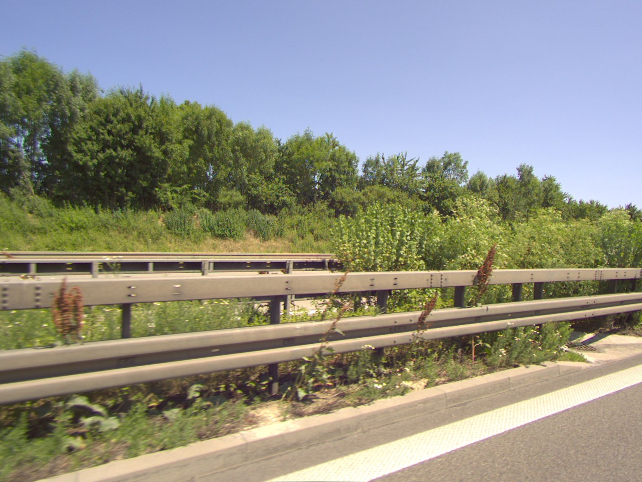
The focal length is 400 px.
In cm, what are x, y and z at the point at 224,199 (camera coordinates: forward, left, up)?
(3018, 738, 301)

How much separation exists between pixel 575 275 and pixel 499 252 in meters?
1.24

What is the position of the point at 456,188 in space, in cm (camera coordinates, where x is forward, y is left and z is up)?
(4321, -1472, 552)

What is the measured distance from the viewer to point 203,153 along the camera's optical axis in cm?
2924

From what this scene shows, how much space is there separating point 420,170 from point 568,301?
38463mm

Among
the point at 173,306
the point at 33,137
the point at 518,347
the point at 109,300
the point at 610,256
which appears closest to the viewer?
the point at 109,300

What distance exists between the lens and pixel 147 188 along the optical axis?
27.3 metres

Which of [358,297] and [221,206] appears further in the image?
[221,206]

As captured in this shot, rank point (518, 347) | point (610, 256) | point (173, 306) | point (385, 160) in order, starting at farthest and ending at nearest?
point (385, 160), point (610, 256), point (518, 347), point (173, 306)

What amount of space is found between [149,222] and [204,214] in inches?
173

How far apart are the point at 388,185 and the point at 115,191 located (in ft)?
87.7

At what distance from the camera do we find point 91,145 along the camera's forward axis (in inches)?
937

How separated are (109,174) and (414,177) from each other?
28.4 metres

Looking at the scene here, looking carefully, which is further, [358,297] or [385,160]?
[385,160]

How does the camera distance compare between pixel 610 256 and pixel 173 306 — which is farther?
pixel 610 256

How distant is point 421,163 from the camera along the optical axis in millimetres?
45045

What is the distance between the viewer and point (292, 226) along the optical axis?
105 feet

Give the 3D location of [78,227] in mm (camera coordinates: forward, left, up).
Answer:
(23102, 14284, 725)

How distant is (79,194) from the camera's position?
82.1 ft

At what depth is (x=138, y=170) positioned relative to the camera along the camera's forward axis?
27.0 m

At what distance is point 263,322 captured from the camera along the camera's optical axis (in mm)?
4039

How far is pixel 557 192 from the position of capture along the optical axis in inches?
2288

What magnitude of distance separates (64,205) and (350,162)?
23726 mm
